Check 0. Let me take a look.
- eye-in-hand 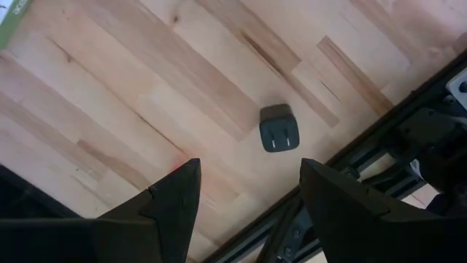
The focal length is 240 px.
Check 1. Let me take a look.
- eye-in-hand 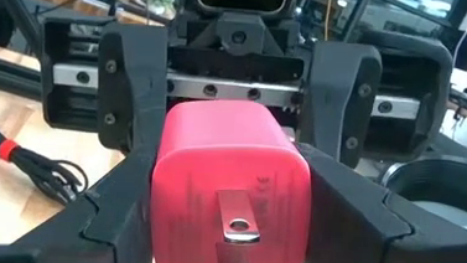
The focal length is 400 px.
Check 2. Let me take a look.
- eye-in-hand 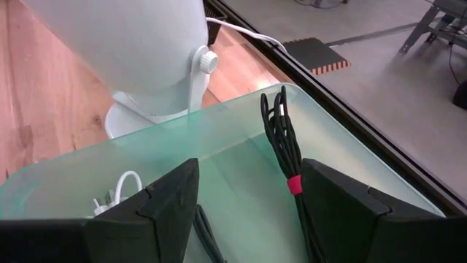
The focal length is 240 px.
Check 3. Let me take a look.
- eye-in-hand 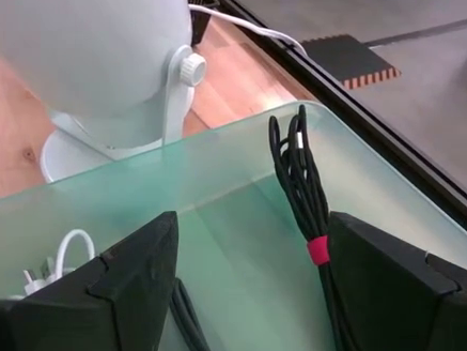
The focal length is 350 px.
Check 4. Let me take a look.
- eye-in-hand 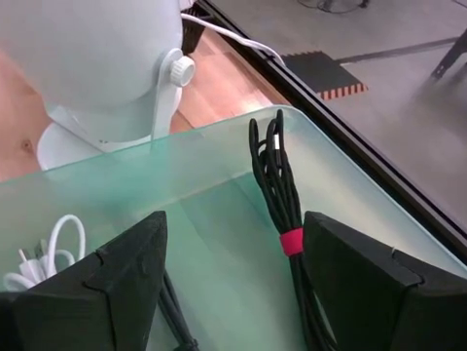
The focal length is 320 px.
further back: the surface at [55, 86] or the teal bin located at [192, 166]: The teal bin located at [192, 166]
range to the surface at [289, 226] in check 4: 9.1 in
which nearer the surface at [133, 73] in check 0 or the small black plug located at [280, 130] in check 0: The small black plug located at [280, 130] in check 0
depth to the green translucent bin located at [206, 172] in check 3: 9.8 in
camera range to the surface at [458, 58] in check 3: 89.6 in
